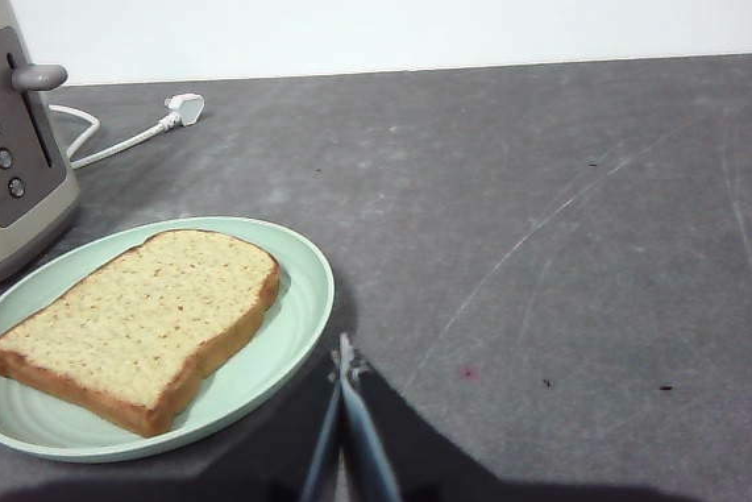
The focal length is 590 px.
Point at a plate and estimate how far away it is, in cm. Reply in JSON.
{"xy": [38, 424], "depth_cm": 29.1}
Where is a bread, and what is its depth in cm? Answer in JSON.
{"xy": [127, 344], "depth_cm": 30.9}
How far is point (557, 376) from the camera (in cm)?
28.7
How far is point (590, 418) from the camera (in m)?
0.264
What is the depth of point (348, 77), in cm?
74.3
